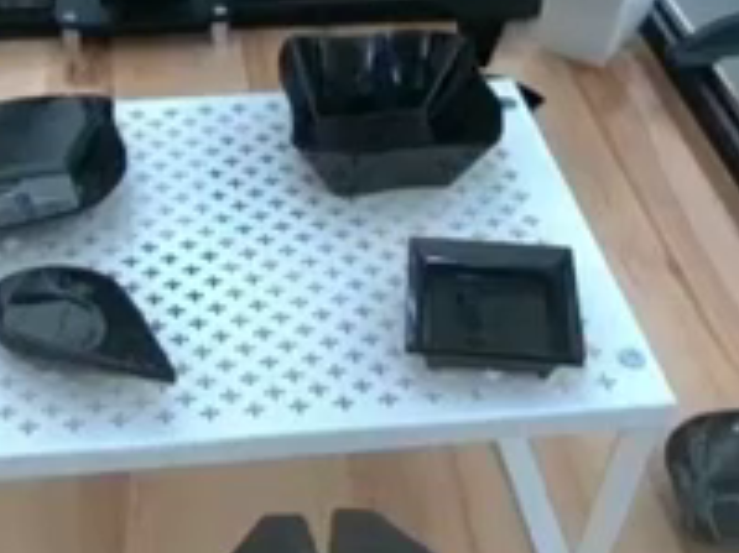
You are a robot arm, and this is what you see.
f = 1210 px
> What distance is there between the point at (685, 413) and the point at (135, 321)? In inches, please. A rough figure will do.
13 inches.
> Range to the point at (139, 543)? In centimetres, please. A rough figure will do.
54 centimetres.
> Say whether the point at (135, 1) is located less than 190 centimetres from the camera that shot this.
Yes.
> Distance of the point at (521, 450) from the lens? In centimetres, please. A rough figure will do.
60 centimetres.
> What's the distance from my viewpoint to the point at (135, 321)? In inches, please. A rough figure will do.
17 inches.
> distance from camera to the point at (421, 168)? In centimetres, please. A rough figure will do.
52 centimetres.
